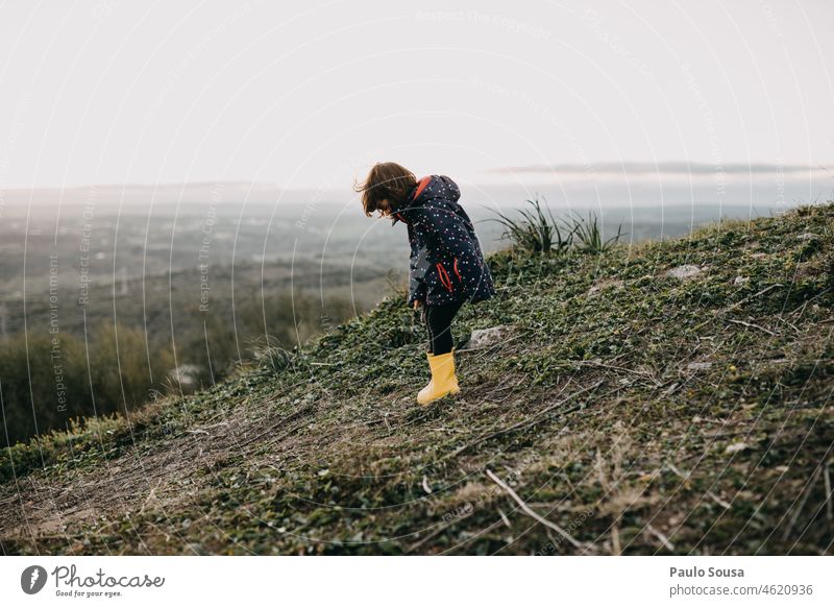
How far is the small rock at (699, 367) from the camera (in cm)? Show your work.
Opposite edges: (686, 367), (712, 366)
Physical span ≈ 13.5 cm
Span in pixels = √((712 - 686)² + (367 - 366)²) = 26 px
Focal length ≈ 630 px
Distance from the camera = focal length × physical span / span in pixels = 630 × 13.5 / 26 = 327.1 cm
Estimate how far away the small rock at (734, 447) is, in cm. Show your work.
Opposite edges: (724, 451), (748, 444)
Physical span ≈ 10.3 cm
Span in pixels = √((748 - 724)² + (451 - 444)²) = 25 px
Distance from the camera = focal length × physical span / span in pixels = 630 × 10.3 / 25 = 259.6 cm
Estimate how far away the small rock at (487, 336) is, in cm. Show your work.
Opposite edges: (465, 347), (510, 328)
Physical span ≈ 38.6 cm
Span in pixels = √((510 - 465)² + (347 - 328)²) = 49 px
Distance from the camera = focal length × physical span / span in pixels = 630 × 38.6 / 49 = 496.3 cm
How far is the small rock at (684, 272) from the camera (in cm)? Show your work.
Opposite edges: (666, 274), (701, 269)
Physical span ≈ 28.2 cm
Span in pixels = √((701 - 666)² + (274 - 269)²) = 35 px
Distance from the camera = focal length × physical span / span in pixels = 630 × 28.2 / 35 = 507.6 cm
